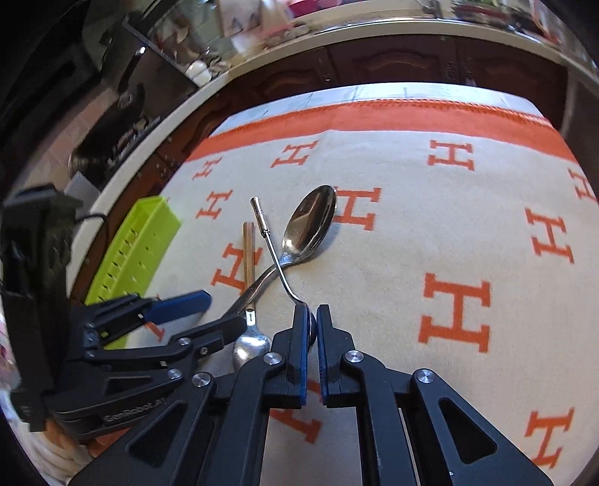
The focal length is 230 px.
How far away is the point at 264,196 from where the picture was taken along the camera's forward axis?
23.9 centimetres

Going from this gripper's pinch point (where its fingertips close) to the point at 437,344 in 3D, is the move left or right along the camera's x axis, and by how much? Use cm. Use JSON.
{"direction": "right", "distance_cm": 7.5}

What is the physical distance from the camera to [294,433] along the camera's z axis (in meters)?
0.113

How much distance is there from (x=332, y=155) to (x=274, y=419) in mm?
250

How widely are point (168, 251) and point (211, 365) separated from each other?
0.172 m

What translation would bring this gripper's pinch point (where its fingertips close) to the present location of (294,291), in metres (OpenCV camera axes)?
(-0.011, -0.009, 0.038)

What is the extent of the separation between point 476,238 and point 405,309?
0.252 ft

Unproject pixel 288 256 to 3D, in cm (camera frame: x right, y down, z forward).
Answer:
(-1.5, 0.1, 17.6)

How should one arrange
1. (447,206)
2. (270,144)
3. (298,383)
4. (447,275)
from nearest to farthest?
(298,383), (447,275), (447,206), (270,144)

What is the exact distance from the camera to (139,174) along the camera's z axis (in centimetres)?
43.2

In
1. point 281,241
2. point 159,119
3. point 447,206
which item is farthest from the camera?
point 159,119

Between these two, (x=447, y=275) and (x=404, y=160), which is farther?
(x=404, y=160)

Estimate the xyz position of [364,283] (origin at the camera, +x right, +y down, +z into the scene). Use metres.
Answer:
(0.038, 0.019, 0.152)

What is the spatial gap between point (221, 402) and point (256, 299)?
0.375 feet

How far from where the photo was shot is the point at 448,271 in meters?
0.133

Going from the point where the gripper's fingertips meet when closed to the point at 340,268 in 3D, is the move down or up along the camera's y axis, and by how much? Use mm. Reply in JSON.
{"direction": "up", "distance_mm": 27}

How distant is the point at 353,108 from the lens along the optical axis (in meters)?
0.283

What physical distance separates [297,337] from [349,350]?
2.3 centimetres

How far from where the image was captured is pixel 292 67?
54.7 centimetres

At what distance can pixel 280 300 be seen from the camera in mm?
167

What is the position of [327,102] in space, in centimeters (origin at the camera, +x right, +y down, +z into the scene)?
(3.1, -25.6, 32.7)

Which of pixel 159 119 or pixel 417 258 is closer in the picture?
pixel 417 258

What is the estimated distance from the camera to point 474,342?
0.344 feet

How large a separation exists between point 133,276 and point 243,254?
0.517 ft

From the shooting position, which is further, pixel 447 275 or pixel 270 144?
pixel 270 144

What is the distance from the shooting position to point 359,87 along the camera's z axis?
1.094 ft

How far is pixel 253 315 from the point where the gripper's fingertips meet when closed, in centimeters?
5.5
